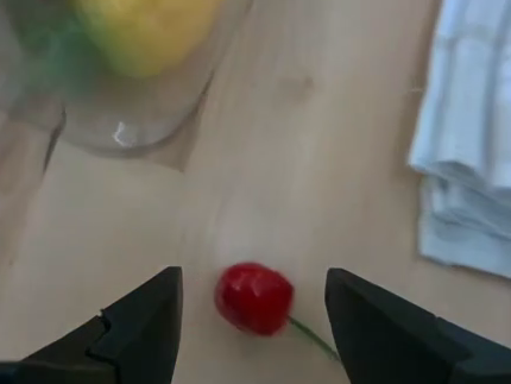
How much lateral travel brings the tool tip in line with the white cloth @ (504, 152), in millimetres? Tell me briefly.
Approximately 79 millimeters to the right.

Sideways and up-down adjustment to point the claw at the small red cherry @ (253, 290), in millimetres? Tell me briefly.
The offset is 0 millimeters to the left and 3 millimeters down.

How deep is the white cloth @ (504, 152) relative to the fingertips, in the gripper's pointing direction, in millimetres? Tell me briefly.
Estimated 23 millimeters.

